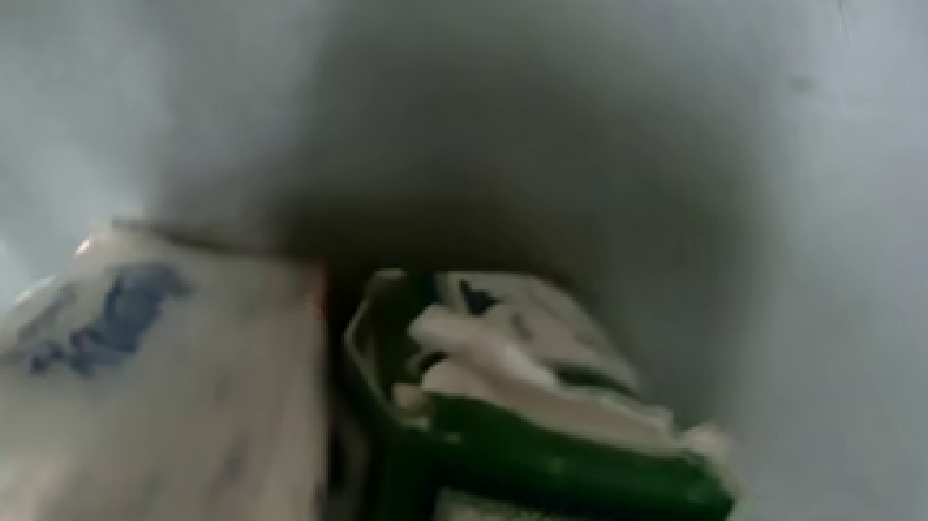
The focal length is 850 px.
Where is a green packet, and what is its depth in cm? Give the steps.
Position in the image: (543, 496)
Opposite edges: (360, 497), (724, 519)
Span in pixels = √((724 − 360)² + (519 − 497)²) = 365 px
Actual span ≈ 2.7 cm
Distance from the camera = focal length × actual span / span in pixels = 850 × 2.7 / 365 = 6.3 cm
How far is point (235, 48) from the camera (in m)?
0.086
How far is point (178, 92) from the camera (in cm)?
8.8
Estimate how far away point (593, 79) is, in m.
0.086
